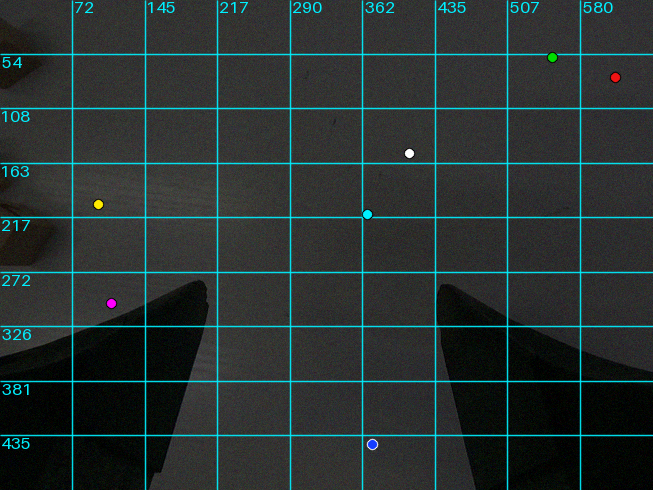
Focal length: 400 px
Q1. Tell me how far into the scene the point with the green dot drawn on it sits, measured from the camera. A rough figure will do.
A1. Around 252 mm.

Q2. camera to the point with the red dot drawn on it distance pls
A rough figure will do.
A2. Around 251 mm.

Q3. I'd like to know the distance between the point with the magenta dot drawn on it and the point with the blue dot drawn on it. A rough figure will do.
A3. Around 183 mm.

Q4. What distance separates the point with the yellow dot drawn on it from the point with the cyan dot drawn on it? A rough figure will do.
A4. Around 170 mm.

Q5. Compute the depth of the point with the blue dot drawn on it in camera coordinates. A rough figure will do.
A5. Around 242 mm.

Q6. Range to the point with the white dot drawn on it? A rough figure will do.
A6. Around 250 mm.

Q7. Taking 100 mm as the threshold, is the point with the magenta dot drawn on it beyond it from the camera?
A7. Yes.

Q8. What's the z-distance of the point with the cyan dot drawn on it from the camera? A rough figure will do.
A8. Around 249 mm.

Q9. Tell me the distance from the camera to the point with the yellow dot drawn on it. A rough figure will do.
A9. Around 251 mm.

